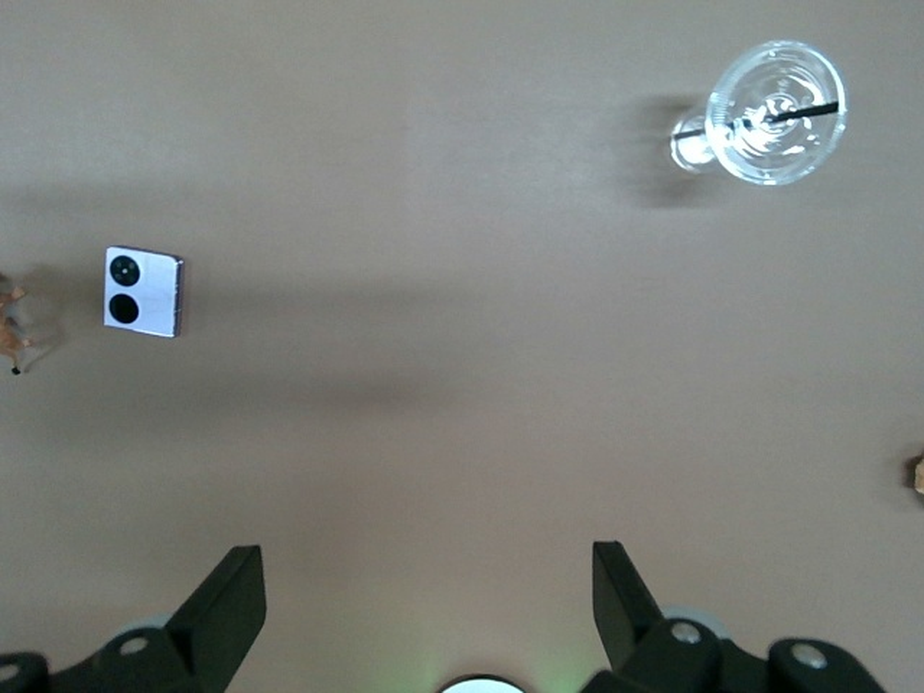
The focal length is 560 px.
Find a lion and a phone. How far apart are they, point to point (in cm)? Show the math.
Lion: pixel (13, 335), depth ≈ 59.6 cm
Phone: pixel (143, 289), depth ≈ 56.9 cm
Difference across the image ≈ 16.4 cm
Depth difference = 59.6 − 56.9 = 2.7 cm
Distance = √(difference across the image² + depth difference²) = √(16.4² + 2.7²) = 16.6 cm
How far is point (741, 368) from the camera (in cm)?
58.0
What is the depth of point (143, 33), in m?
0.528
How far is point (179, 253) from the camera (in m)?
0.575
